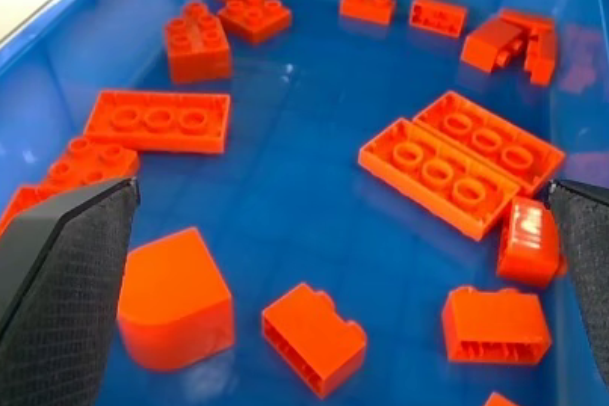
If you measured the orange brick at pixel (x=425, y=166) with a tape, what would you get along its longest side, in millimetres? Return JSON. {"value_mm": 59}
